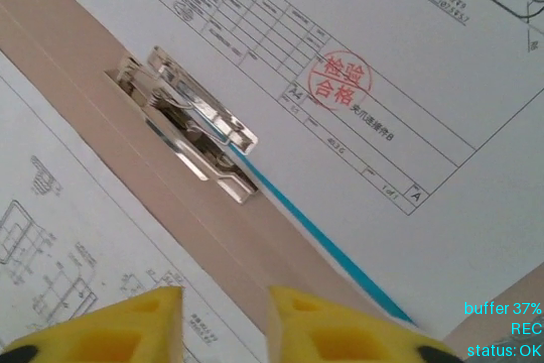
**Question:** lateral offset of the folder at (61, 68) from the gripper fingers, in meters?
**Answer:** Taken left-right from the claw, the folder at (61, 68) is located 0.094 m to the left.

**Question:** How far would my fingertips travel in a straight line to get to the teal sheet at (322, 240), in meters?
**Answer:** Distance from the fingertips to the teal sheet at (322, 240): 0.089 m.

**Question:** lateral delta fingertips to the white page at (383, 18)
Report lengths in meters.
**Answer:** Lining my fingers up with the white page at (383, 18) takes a sideways move of 0.061 m to the right.

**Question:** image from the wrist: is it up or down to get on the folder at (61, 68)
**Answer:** In this camera frame, the fingers aim at the folder at (61, 68) once they move up.

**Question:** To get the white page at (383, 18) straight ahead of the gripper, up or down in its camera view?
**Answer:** The gripper, to aim squarely at the white page at (383, 18), must move in the image up.

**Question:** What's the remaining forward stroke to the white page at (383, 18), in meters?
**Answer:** In the gripper's forward direction, the gap from the tips to the white page at (383, 18) measures 0.093 m.

